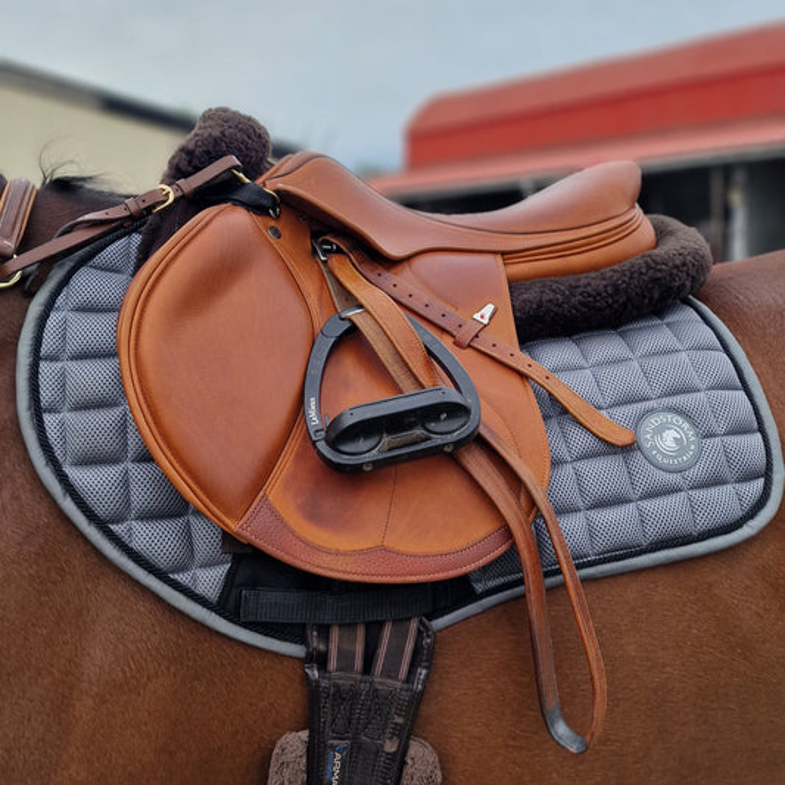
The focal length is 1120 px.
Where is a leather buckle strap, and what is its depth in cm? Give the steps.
Pixel: (491, 349)
Edge pixels: (352, 255), (632, 441)
Size in the image = sqrt((632 - 352)^2 + (441 - 255)^2) = 336 px
Real size ≈ 28.1 cm
Depth = focal length * real size / size in the image = 1120 * 28.1 / 336 = 93.7 cm
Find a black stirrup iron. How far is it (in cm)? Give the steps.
Pixel: (392, 413)
Edge pixels: (304, 405), (479, 416)
Size in the image = sqrt((479 - 304)^2 + (416 - 405)^2) = 175 px
Real size ≈ 13.5 cm
Depth = focal length * real size / size in the image = 1120 * 13.5 / 175 = 86.4 cm
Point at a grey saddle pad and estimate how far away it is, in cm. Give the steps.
Pixel: (589, 480)
Edge pixels: (30, 451), (778, 463)
Size in the image = sqrt((778 - 30)^2 + (463 - 451)^2) = 748 px
Real size ≈ 61.4 cm
Depth = focal length * real size / size in the image = 1120 * 61.4 / 748 = 91.9 cm
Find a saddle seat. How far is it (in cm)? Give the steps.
Pixel: (511, 233)
Edge pixels: (264, 183), (653, 233)
Size in the image = sqrt((653 - 264)^2 + (233 - 183)^2) = 392 px
Real size ≈ 35.5 cm
Depth = focal length * real size / size in the image = 1120 * 35.5 / 392 = 101.4 cm
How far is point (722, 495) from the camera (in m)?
0.95
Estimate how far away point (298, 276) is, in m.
0.93
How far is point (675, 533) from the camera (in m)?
0.93
